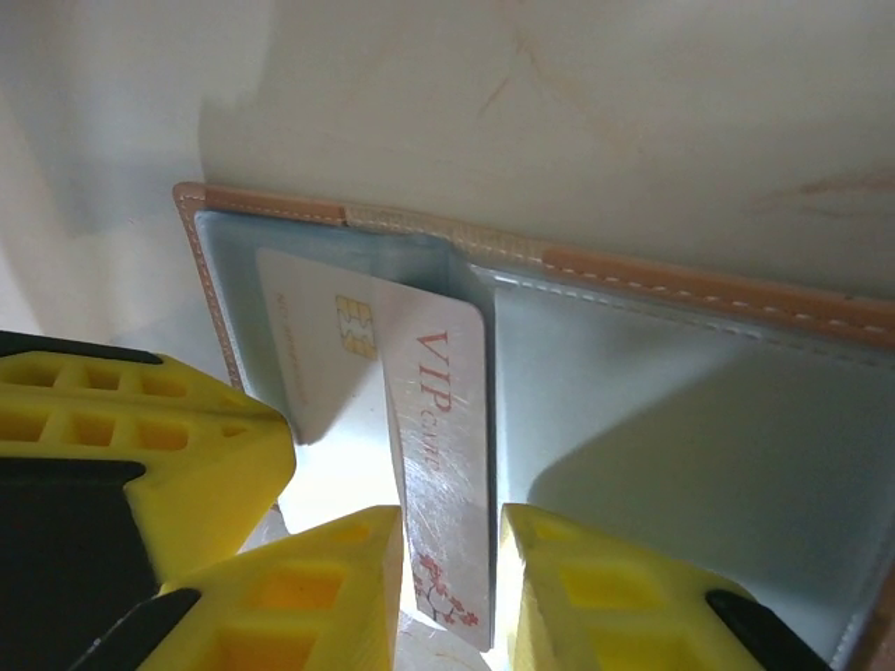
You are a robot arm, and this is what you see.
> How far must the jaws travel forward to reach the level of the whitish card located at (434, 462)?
About 0.014 metres, forward only.
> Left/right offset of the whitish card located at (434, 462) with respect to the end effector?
0.004 metres left, more or less.
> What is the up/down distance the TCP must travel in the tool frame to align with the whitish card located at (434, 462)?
I'd say 0.004 metres up.
